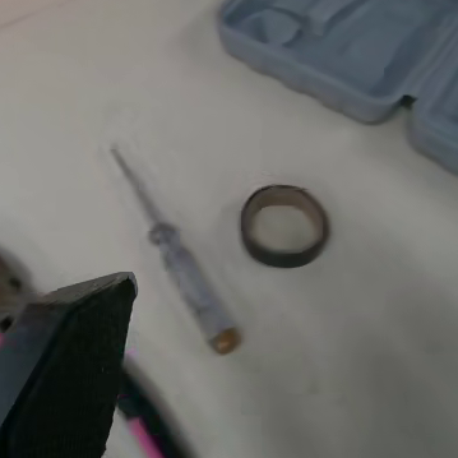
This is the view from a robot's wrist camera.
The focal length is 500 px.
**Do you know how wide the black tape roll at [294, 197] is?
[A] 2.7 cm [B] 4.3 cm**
B

